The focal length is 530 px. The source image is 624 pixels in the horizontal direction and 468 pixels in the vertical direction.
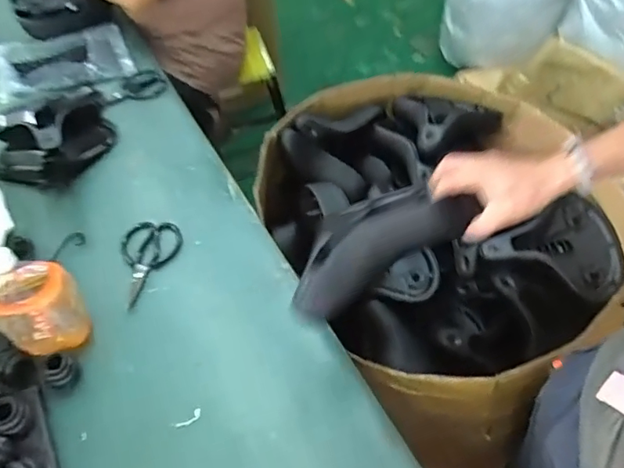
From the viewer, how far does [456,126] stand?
1.113 m

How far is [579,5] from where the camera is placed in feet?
6.669

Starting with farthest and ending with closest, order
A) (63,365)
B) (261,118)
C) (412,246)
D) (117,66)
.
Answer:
(261,118) > (117,66) > (63,365) > (412,246)

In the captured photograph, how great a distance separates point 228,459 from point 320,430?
14.0 centimetres

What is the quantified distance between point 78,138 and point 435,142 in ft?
2.365

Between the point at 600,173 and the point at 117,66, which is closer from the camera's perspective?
the point at 600,173

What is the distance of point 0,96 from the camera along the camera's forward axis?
125.4cm

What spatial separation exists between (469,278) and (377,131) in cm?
38.1

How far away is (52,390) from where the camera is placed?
0.760 metres

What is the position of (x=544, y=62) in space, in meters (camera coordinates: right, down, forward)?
(0.895, -0.661, 2.034)

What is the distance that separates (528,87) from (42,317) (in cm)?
193.1

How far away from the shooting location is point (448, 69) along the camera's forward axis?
261.7cm

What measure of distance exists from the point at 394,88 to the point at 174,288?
0.761 m

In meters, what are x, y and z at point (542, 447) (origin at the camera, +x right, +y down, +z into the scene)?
(0.289, 0.267, 0.662)

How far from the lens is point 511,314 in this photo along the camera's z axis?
42.99 inches

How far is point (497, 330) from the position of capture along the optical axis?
103.1 centimetres

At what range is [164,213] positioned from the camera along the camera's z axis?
0.960 metres

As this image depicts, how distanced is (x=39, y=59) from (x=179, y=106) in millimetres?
422

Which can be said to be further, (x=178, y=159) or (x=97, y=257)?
(x=178, y=159)

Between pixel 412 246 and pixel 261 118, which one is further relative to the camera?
pixel 261 118

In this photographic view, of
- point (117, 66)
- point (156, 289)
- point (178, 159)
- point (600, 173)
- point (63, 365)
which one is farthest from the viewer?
point (117, 66)

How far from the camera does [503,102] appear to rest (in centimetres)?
127.1

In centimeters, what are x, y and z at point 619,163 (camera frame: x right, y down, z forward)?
(31.2, -7.1, 53.5)
